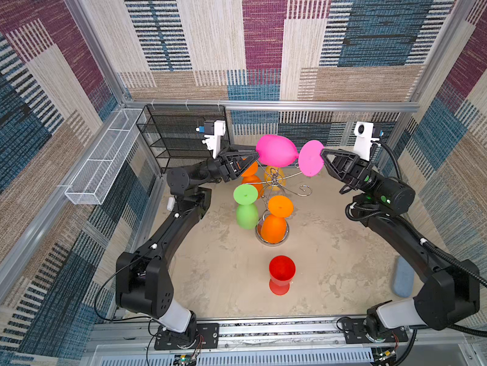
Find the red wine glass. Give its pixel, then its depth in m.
(282, 269), 0.808 m
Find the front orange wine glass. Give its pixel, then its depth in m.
(273, 229), 0.730 m
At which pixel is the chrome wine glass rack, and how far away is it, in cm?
(273, 243), 96.5 cm
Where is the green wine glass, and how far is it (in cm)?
(247, 216), 77.5 cm
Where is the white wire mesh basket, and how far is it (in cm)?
(93, 182), 72.0 cm
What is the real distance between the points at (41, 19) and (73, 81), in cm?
15.5
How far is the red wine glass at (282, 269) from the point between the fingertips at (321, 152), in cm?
47.6
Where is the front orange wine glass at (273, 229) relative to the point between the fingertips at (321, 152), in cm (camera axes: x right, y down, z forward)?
-9.1, 20.7, 23.1
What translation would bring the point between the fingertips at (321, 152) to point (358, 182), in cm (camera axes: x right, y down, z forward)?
7.8, 6.6, -0.3
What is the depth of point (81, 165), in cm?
69.9
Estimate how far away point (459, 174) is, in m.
0.77
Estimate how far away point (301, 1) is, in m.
0.71
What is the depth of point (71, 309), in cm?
69.1
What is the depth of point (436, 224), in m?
0.89
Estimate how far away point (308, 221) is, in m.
1.03
